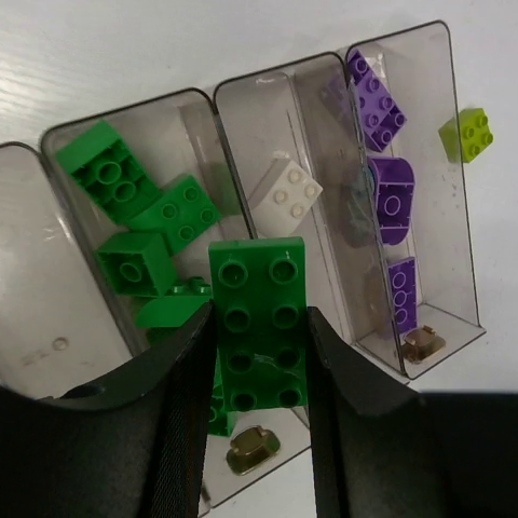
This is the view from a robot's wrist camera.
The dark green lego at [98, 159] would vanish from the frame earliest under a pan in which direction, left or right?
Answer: right
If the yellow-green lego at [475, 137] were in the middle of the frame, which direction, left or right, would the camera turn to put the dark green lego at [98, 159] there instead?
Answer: left
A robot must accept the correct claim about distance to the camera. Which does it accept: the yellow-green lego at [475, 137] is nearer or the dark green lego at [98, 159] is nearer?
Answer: the dark green lego is nearer
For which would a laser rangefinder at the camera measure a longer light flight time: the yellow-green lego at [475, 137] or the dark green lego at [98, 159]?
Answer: the yellow-green lego
